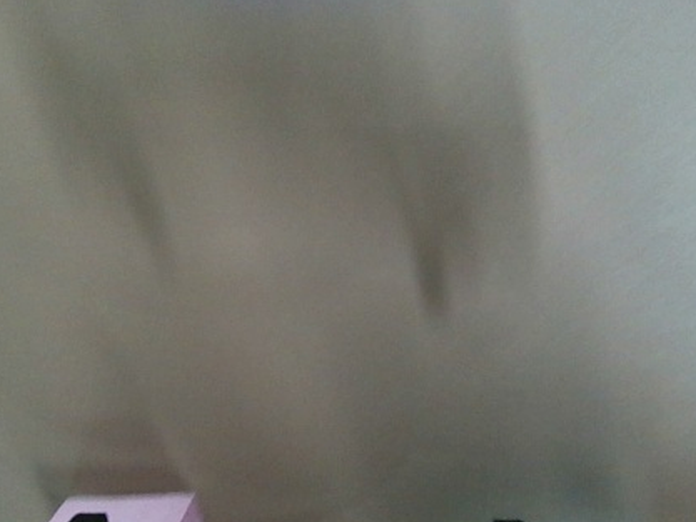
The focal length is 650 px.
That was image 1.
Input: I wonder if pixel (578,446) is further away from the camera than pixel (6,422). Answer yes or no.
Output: no
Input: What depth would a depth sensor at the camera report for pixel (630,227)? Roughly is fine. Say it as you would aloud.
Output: one hundred ninety-three millimetres
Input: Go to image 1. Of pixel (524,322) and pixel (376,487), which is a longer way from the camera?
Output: pixel (376,487)
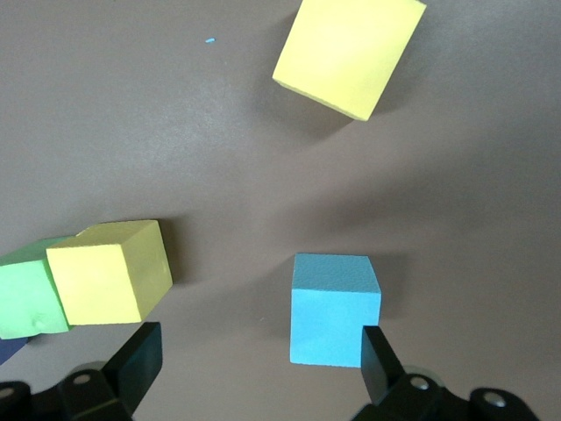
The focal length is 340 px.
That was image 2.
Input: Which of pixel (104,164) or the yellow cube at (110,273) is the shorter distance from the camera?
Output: the yellow cube at (110,273)
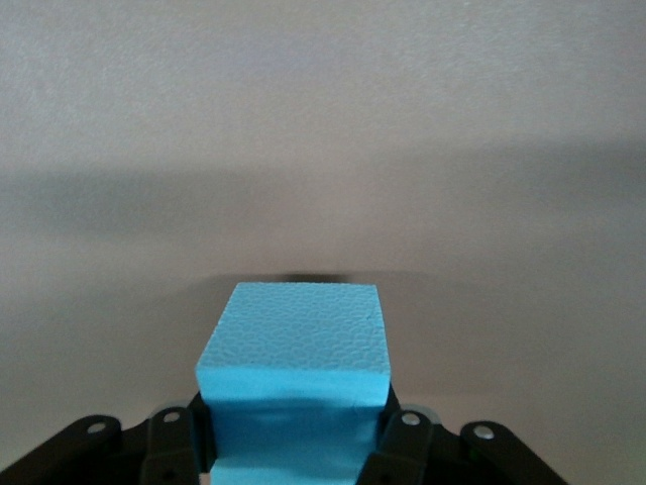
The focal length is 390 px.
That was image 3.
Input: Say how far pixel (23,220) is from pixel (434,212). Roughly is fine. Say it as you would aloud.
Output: one hundred ninety-three millimetres
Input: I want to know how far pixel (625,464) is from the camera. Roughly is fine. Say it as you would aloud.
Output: two hundred twenty-nine millimetres
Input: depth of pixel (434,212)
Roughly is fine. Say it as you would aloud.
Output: one hundred eighty-two millimetres
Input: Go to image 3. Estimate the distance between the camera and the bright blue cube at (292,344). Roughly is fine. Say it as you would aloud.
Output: one hundred twenty-four millimetres
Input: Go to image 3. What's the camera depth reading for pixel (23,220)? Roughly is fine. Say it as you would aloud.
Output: one hundred eighty-three millimetres
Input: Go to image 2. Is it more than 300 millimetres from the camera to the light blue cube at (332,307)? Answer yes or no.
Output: no
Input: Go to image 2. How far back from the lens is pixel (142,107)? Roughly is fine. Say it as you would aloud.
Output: two hundred sixty-one millimetres
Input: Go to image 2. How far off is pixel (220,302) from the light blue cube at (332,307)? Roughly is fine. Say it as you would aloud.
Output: one hundred nineteen millimetres
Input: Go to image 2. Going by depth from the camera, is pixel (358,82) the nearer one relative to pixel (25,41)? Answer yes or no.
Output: yes
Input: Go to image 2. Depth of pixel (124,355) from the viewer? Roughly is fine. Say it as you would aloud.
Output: one hundred twenty millimetres
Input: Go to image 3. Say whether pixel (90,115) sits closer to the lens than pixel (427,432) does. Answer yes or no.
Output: no
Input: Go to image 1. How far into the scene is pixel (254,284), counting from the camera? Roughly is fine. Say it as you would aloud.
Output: two hundred thirty-three millimetres
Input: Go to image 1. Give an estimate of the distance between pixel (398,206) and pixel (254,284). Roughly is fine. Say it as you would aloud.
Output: sixty-one millimetres
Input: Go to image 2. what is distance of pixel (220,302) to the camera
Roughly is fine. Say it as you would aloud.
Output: three hundred six millimetres
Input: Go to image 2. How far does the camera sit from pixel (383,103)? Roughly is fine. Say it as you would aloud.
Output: two hundred forty-four millimetres
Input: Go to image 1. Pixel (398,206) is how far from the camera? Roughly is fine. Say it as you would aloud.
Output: two hundred ten millimetres
